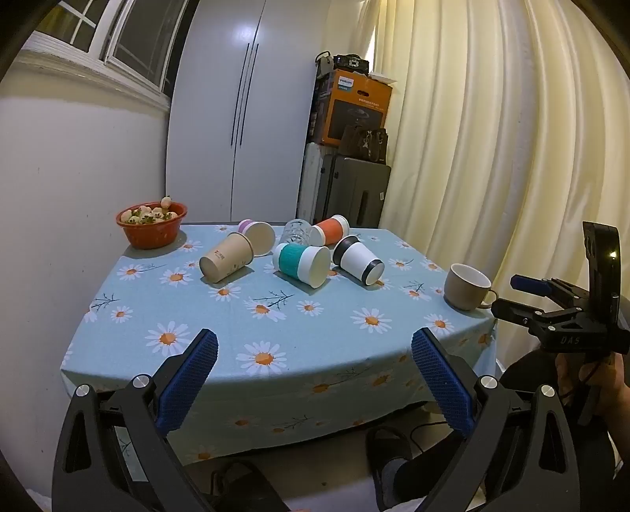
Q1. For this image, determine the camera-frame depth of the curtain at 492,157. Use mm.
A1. approximately 764 millimetres

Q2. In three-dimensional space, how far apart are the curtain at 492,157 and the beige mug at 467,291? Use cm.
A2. approximately 77.1 centimetres

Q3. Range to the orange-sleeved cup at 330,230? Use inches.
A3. approximately 23.4 inches

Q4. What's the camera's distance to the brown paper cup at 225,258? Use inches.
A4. approximately 15.5 inches

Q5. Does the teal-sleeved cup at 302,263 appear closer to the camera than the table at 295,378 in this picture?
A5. no

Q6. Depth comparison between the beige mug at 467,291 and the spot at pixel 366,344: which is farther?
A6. the beige mug at 467,291

